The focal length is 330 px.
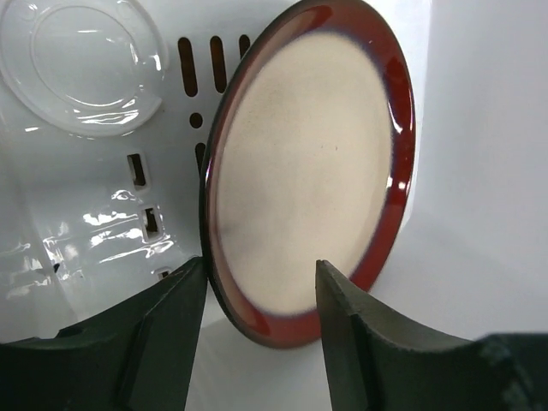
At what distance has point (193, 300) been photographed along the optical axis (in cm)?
12.1

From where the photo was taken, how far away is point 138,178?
7.33 inches

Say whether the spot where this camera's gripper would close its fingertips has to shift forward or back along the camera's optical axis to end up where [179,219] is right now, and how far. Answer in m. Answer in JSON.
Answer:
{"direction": "forward", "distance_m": 0.060}

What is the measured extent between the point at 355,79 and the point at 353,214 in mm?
102

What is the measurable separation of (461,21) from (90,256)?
1.009 feet

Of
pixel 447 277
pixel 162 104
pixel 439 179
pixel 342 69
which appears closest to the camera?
pixel 162 104

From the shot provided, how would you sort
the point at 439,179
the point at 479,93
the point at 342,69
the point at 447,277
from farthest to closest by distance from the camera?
the point at 439,179
the point at 447,277
the point at 479,93
the point at 342,69

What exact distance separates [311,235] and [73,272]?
0.150 meters

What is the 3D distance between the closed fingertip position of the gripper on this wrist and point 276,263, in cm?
7.3

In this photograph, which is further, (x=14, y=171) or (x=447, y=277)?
(x=447, y=277)

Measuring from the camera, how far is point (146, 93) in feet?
0.575

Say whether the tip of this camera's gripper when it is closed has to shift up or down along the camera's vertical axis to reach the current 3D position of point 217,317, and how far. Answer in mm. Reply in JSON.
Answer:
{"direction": "down", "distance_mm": 57}

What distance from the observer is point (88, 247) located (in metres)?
0.182

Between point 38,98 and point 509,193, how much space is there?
317mm

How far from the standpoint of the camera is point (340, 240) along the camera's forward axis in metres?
0.264

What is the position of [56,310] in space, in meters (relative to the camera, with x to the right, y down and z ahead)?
(-0.122, 0.056, 0.180)

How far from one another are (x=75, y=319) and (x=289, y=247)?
135mm

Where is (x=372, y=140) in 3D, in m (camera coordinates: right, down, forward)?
(0.070, -0.051, 0.254)

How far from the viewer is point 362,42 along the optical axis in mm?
200

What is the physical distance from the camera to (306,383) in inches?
8.13

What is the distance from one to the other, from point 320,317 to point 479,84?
23.9cm

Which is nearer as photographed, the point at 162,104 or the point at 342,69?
the point at 162,104

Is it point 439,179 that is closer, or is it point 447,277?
point 447,277

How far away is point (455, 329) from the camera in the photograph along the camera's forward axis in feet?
0.796

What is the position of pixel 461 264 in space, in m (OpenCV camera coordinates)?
(0.159, 0.049, 0.290)

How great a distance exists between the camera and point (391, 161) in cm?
27.7

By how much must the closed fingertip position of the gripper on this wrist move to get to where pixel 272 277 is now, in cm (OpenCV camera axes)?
(0.4, 2.1, 7.1)
